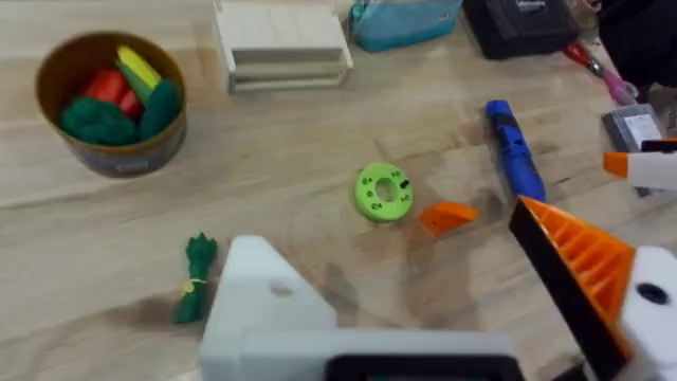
### what is distance of pixel (544, 153) to the camera
(A) 73.3 cm (B) 12.3 cm (C) 22.3 cm (D) 40.4 cm
A

### Compute the depth of the holder near (280, 29) in camera coordinates.
(A) 55.2 cm (B) 24.0 cm (C) 15.8 cm (D) 36.4 cm
A

### Which one is deeper in the image, pixel (468, 218) or pixel (410, 160)?
(A) pixel (468, 218) (B) pixel (410, 160)
B

### Pixel (328, 92) and pixel (577, 57): how much farther off is the second one?
(A) 24.8 cm (B) 238.3 cm (C) 112.0 cm (D) 52.7 cm
A

### Let me check the distance from pixel (468, 218) to the holder near (280, 29).
(A) 37.3 cm (B) 23.2 cm
A

### How far is pixel (60, 178) from where the picture was taken?
(A) 25.0 cm (B) 44.5 cm (C) 14.1 cm
B

